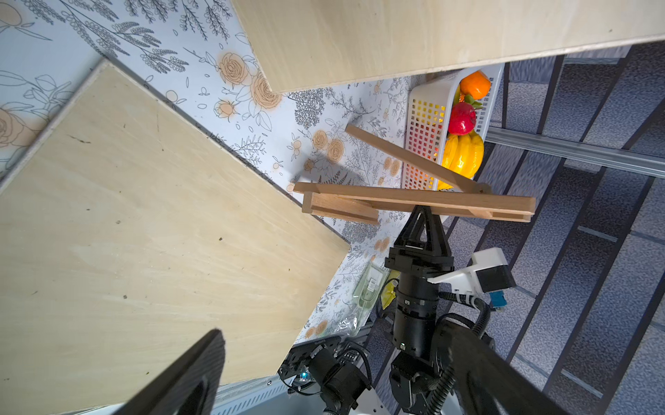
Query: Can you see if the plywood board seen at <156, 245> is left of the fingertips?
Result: yes
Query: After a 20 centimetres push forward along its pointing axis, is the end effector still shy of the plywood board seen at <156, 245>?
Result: no
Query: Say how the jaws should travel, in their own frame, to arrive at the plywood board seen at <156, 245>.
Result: 18.7 centimetres left, 5.6 centimetres down, 13.7 centimetres forward
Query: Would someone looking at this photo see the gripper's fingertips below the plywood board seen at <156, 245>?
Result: yes
